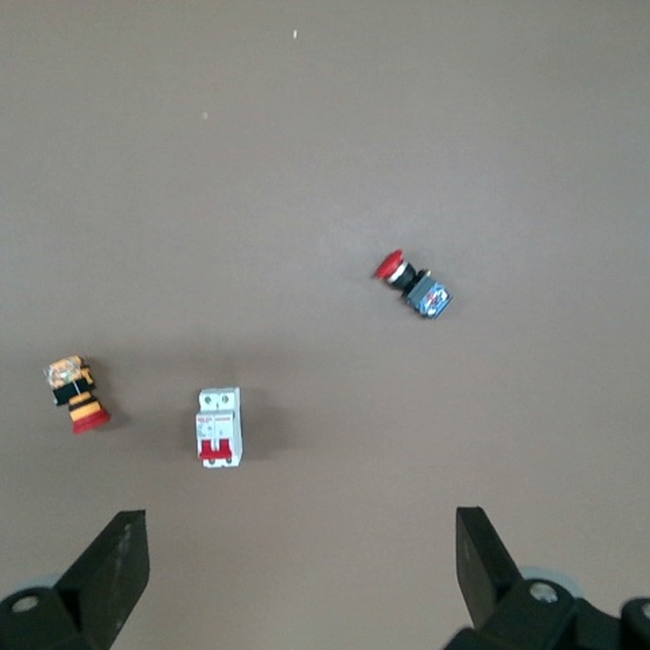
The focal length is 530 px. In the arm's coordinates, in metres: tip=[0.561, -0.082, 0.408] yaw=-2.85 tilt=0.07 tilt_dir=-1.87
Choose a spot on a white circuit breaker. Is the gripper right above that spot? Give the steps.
White circuit breaker: pixel (221, 425)
Spot straight below the gripper: (308, 360)
Error right in the picture ≈ -0.087 m
Error up in the picture ≈ -0.056 m
Picture right, in the arm's axes = (cos(yaw), sin(yaw)) = (cos(-2.85), sin(-2.85)) = (-0.958, -0.287)
Picture up, in the arm's axes = (-sin(yaw), cos(yaw)) = (0.287, -0.958)
Move = error right × picture right + error up × picture up = -0.087 × (-0.958, -0.287) + (-0.056) × (0.287, -0.958) = (0.067, 0.079) m
Goal = tip + move = (0.561, -0.082) + (0.067, 0.079) = (0.628, -0.003) m
Length of the move = √(0.067² + 0.079²) = 0.104 m
Lined up (within 0.02 m)? 0.104 ≥ 0.02, so no
